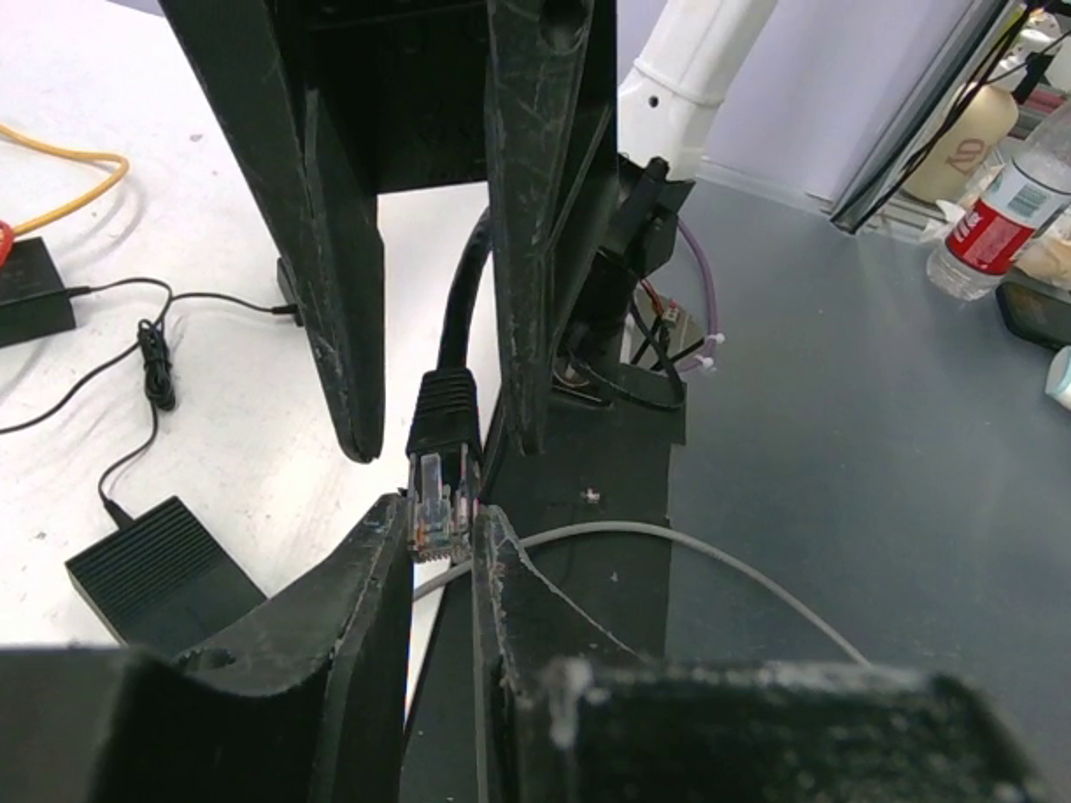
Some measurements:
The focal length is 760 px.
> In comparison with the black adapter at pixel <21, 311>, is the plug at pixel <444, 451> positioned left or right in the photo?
Right.
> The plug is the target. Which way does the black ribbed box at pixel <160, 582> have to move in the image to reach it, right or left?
Right.
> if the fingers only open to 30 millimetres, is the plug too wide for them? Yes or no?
No.
